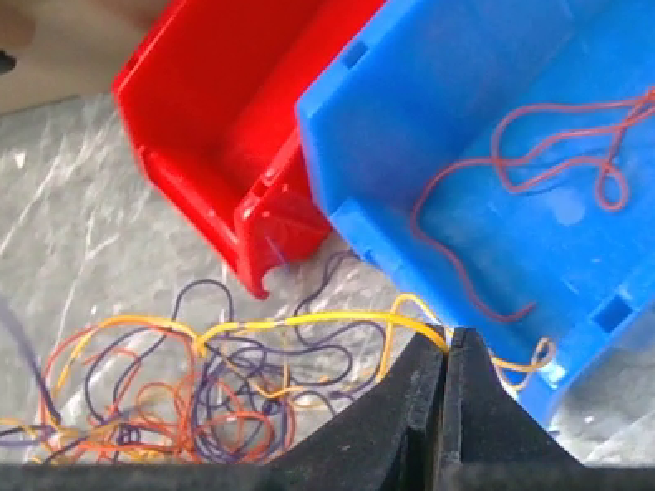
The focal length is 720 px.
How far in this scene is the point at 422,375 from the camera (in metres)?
0.109

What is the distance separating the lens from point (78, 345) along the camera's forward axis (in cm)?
49.4

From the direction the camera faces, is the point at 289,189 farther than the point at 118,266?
No

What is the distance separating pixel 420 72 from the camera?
0.302 m

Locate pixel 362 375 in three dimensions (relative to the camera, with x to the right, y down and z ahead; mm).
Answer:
(19, 69, 383)

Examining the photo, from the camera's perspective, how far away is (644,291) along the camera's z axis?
210 mm

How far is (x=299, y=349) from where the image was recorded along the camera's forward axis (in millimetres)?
407

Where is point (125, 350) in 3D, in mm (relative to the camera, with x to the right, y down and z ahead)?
(-120, 64, 473)

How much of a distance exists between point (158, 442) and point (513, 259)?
0.782ft

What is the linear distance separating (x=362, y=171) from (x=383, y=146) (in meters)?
0.015

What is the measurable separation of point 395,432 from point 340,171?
241mm

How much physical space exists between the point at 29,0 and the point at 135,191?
0.464ft

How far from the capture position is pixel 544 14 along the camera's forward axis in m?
0.321

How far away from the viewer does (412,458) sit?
0.080 meters

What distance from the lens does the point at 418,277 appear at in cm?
31.4

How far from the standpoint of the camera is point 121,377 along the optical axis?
47.0cm

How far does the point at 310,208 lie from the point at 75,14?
0.514ft

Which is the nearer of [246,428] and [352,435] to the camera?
[352,435]

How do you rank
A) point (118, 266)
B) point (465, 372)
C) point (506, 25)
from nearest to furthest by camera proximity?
1. point (465, 372)
2. point (506, 25)
3. point (118, 266)

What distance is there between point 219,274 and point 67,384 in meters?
0.131

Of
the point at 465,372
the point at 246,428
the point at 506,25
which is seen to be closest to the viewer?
the point at 465,372

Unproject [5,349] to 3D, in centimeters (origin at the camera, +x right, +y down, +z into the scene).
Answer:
(-20.8, 6.9, 52.8)
